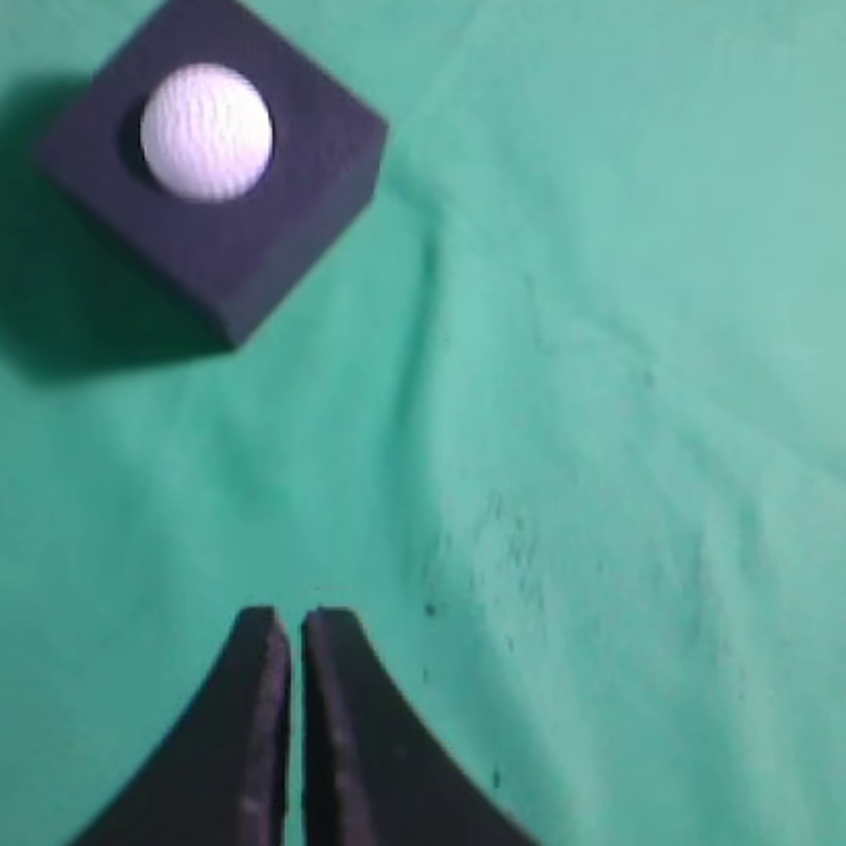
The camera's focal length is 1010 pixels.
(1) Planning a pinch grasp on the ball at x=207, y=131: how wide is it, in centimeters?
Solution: 3.9 centimeters
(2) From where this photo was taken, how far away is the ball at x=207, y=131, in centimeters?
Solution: The camera is 30.2 centimeters from the ball at x=207, y=131.
